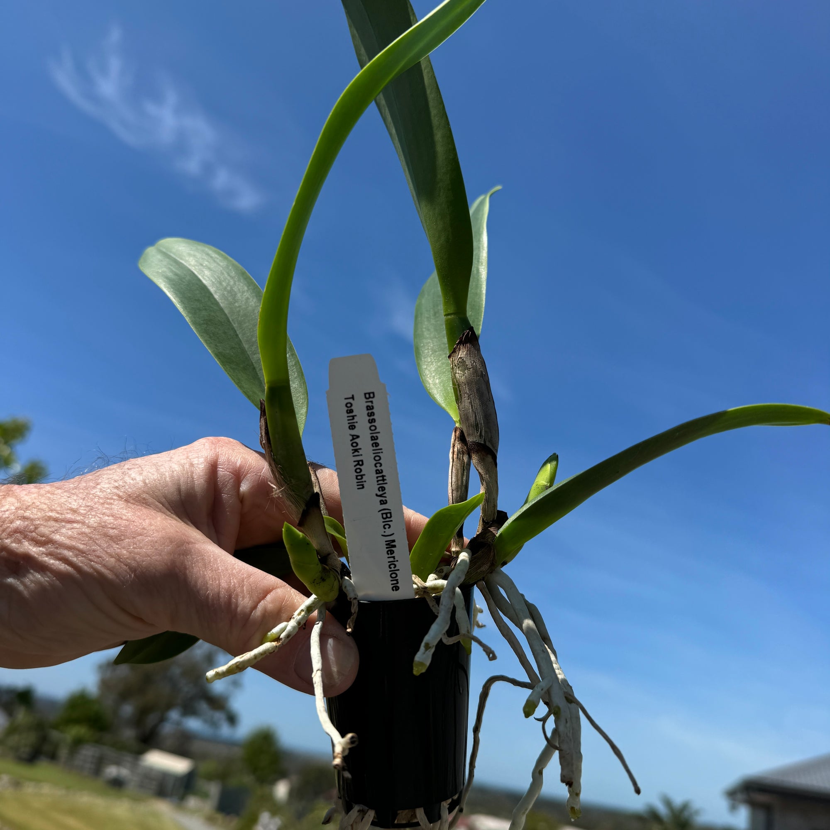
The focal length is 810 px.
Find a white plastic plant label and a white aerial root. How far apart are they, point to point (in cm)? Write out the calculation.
White plastic plant label: at (367, 479), depth ~ 25.9 cm
White aerial root: at (543, 693), depth ~ 24.9 cm
Gap in the image plane ~ 8.5 cm
Depth gap = 25.9 - 24.9 = 1.0 cm
Distance = sqrt(gap in the image plane**2 + depth gap**2) = sqrt(8.5**2 + 1.0**2) = 8.6 cm
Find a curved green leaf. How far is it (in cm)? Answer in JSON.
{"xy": [434, 316], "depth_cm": 35.6}
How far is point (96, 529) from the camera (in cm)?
30.2
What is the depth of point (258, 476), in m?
0.369
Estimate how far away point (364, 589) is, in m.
0.269
